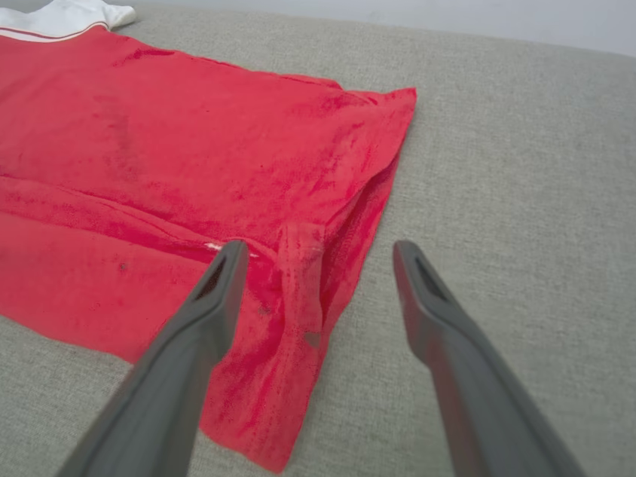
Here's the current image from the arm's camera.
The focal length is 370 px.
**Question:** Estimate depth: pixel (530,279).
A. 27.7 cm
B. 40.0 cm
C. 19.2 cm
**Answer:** C.

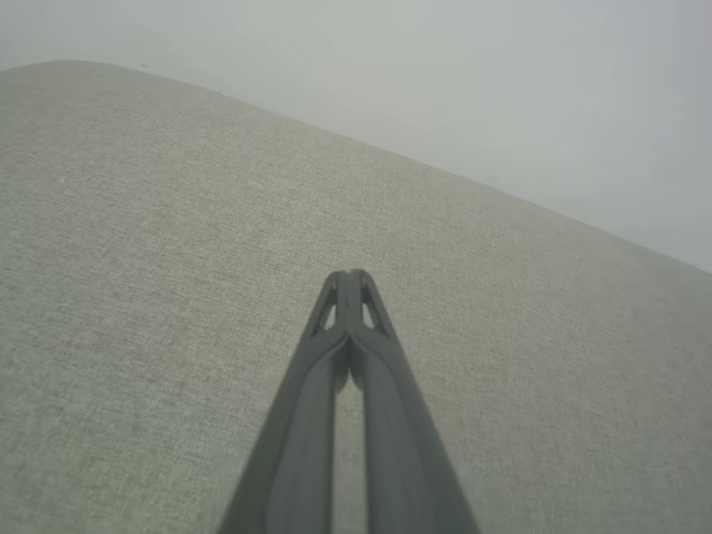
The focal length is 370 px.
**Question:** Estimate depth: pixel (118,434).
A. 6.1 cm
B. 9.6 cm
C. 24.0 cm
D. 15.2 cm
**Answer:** D.

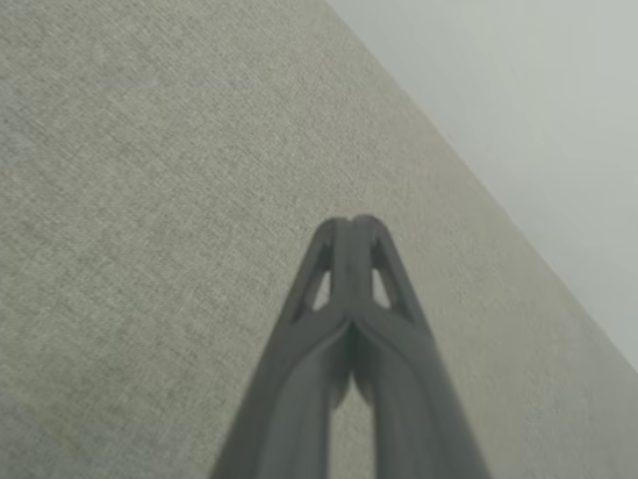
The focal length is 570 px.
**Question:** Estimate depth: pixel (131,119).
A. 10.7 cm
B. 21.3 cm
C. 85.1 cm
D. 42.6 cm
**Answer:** B.

